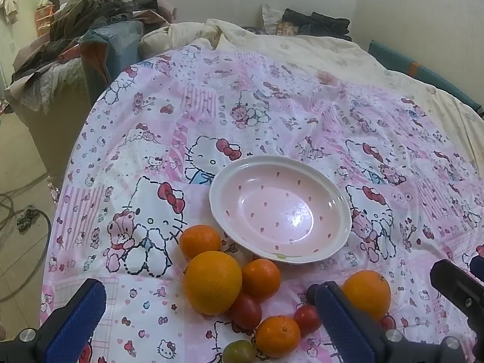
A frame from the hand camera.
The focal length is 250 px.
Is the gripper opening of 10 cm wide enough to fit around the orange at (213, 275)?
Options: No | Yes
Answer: Yes
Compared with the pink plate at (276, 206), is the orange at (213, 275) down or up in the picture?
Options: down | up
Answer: down
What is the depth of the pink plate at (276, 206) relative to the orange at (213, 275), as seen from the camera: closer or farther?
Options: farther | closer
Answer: farther
